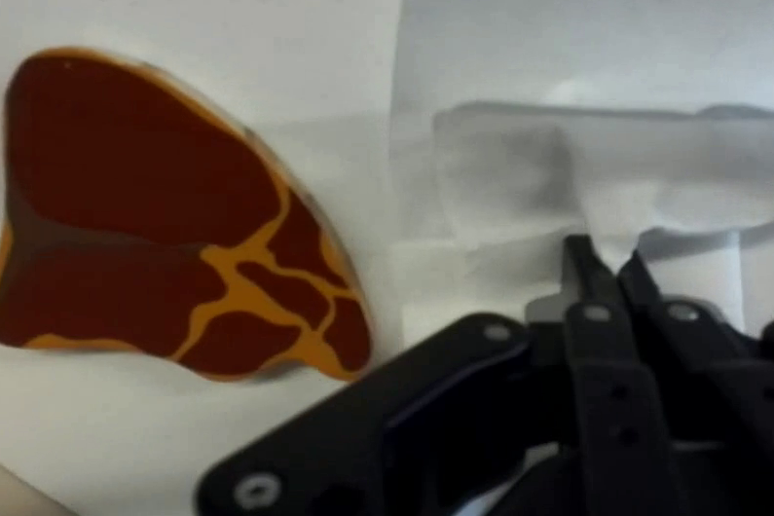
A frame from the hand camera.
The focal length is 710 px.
A graduated filter darkens the photo progressively toward its top edge. Which of the white tissue seen at 636,97 or the brown toy steak seen at 172,258 gets darkened more?
[A] the white tissue
[B] the brown toy steak

[A]

To set a cup at the far left of the pair in the image, next to which object should it go, the brown toy steak seen at 172,258 or the white tissue seen at 636,97?
[A] the brown toy steak
[B] the white tissue

[A]

Should a centred tool travel away from or towards the right side of the frame to grab the brown toy steak seen at 172,258?
[A] away from
[B] towards

[A]

